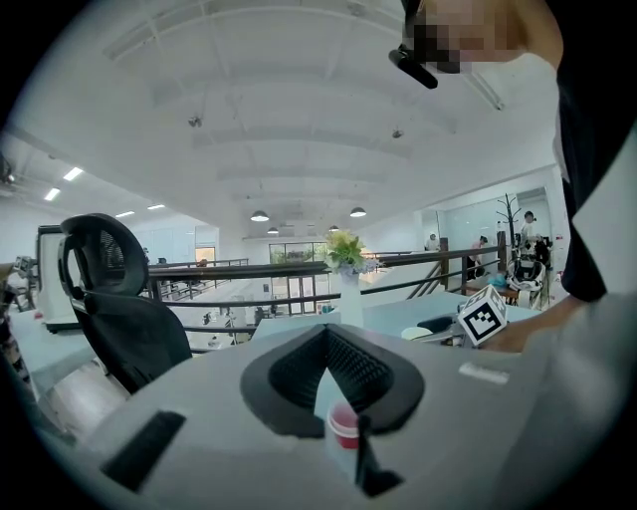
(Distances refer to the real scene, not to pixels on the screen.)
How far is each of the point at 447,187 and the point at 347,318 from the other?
12.509 ft

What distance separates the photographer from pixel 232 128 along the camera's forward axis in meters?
2.22

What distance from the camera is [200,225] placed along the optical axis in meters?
4.35

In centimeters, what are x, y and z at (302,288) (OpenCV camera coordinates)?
(-110.3, 179.6, 747.7)

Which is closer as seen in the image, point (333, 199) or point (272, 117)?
point (272, 117)

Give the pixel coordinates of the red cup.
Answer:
(344, 424)

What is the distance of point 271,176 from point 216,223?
2.41m

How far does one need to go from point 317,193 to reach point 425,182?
3462 millimetres

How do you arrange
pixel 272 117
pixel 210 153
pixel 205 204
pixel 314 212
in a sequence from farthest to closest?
pixel 314 212 > pixel 205 204 > pixel 210 153 > pixel 272 117

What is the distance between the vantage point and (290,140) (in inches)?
113.79

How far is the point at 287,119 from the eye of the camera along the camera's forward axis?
2.28 m

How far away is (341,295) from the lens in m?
0.58

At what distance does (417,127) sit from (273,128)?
3.02 metres

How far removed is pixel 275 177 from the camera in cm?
408.4

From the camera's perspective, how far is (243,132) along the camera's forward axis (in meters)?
2.42

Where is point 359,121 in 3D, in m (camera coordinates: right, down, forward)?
(0.716, -2.636, 2.384)

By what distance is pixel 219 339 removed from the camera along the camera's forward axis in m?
3.06

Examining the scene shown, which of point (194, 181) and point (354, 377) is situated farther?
point (194, 181)
